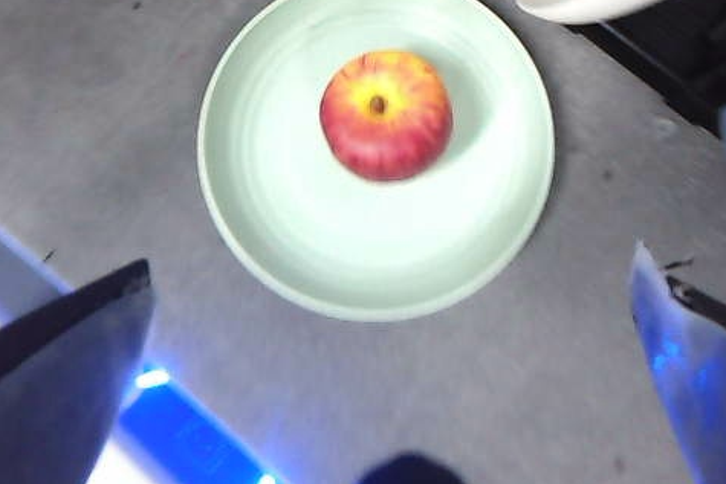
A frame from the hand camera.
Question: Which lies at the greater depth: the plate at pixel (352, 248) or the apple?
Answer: The plate, it's more distant.

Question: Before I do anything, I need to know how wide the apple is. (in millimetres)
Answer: About 67 millimetres, judging by the image.

